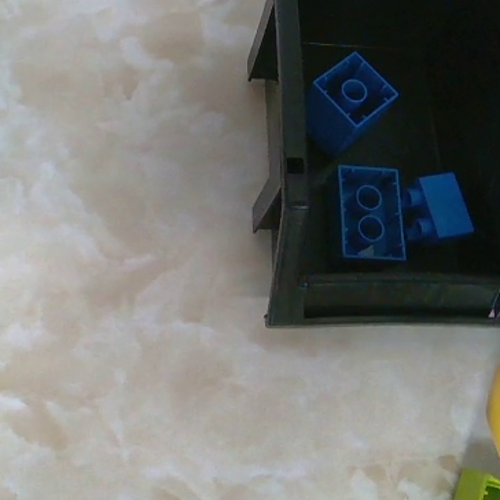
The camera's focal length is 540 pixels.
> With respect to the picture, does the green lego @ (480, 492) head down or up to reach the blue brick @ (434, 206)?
Up
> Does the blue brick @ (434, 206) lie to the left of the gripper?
No
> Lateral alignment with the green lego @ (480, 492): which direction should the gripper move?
Right
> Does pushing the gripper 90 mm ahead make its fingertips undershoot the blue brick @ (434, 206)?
Yes
